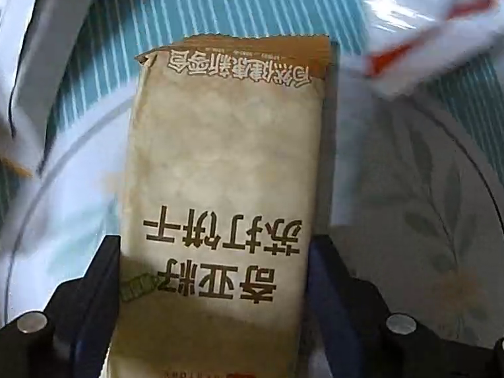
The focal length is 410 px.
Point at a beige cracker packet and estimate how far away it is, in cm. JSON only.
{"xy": [223, 218], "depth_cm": 11.0}
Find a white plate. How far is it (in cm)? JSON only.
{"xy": [442, 218], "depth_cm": 12.8}
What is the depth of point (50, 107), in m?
0.125
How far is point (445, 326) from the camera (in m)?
0.121
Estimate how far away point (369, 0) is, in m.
0.135
